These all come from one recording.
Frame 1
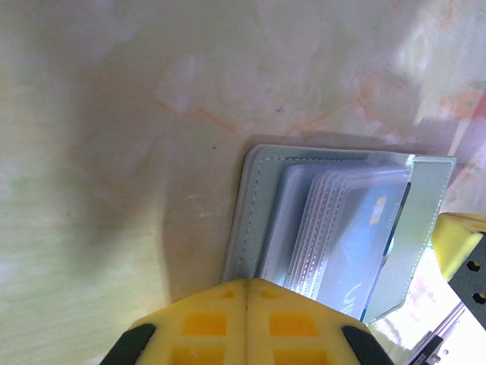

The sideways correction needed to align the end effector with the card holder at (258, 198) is 3 mm right.
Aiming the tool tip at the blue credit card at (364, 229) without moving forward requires 42 mm right and 6 mm up.
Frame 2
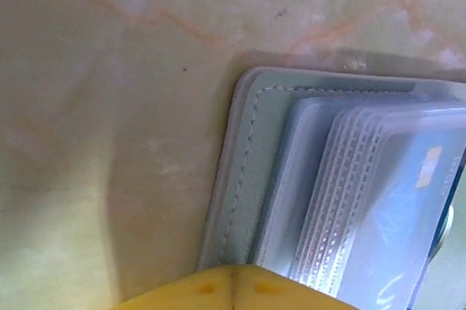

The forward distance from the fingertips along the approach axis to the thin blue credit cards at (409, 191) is 17 mm.
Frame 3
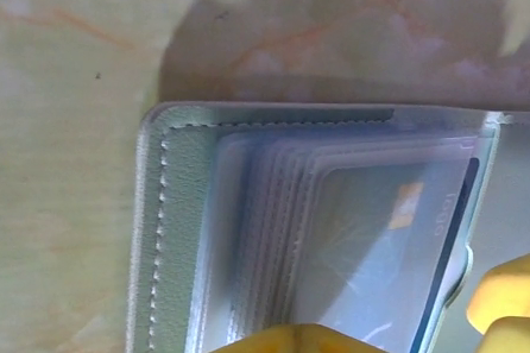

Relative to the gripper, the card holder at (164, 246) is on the left.
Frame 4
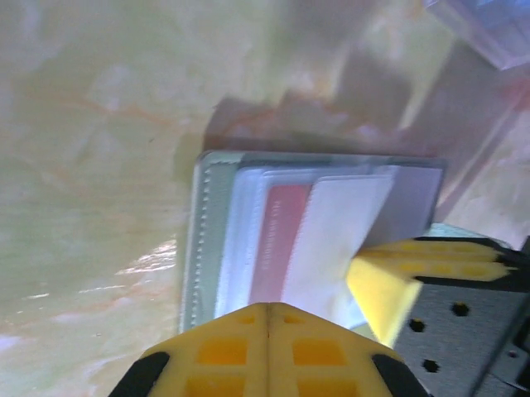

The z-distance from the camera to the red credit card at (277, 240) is 125 mm.
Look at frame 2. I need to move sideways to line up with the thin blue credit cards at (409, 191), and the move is 42 mm right.
